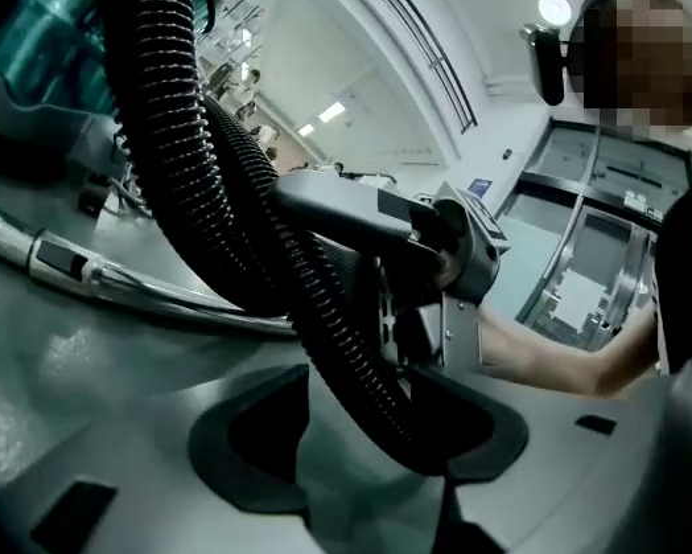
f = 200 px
Q: The spot at column 431, row 143 closer than the spot at column 518, row 270?
A: no
Q: The spot at column 431, row 143 from the spot at column 380, row 181, distance in m? Reply in plain English.
A: ~1.04 m
Q: Out of the spot at column 539, row 241 and the spot at column 375, row 127, which one is the farther away? Reply in plain English.
A: The spot at column 375, row 127 is farther.
Q: How far does the spot at column 517, row 311 lie from the point of view of this shot in m? Reply in plain English.
A: Around 1.68 m.
